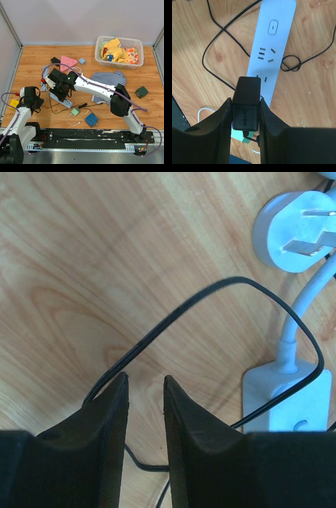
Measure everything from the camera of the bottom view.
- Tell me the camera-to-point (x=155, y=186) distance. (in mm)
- 127 mm.
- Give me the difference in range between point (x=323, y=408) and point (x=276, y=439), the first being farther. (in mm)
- 147 mm.
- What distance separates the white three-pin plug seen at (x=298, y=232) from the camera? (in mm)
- 143 mm.
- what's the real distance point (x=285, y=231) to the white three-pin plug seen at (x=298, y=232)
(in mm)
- 6 mm.
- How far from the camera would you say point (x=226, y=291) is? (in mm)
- 160 mm.
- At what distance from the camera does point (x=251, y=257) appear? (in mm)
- 160 mm.
